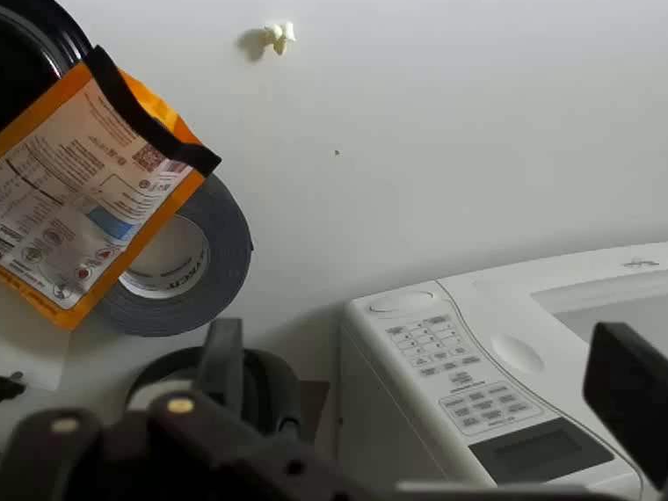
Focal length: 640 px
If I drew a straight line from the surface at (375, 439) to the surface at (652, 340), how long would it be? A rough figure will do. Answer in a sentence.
The segment joining the surface at (375, 439) and the surface at (652, 340) has a length of 11 inches.

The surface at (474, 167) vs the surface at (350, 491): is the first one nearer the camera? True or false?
False.

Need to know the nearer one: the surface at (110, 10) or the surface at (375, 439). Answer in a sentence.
In the depth comparison of the surface at (110, 10) and the surface at (375, 439), the closer one is the surface at (110, 10).

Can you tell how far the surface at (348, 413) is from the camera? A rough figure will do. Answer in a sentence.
The range from the camera to the surface at (348, 413) is 27 inches.

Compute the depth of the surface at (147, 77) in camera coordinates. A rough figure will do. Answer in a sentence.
The surface at (147, 77) is at a depth of 20 inches.

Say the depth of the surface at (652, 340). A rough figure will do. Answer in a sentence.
Along the camera's viewing axis, the surface at (652, 340) is 25 inches out.

